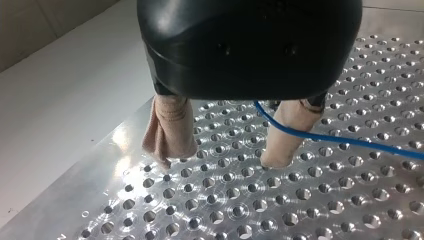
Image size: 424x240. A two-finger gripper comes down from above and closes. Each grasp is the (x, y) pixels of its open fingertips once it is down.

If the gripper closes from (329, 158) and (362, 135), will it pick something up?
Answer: No

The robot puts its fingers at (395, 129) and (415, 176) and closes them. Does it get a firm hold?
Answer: No

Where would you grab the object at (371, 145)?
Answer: [[335, 131], [358, 164]]

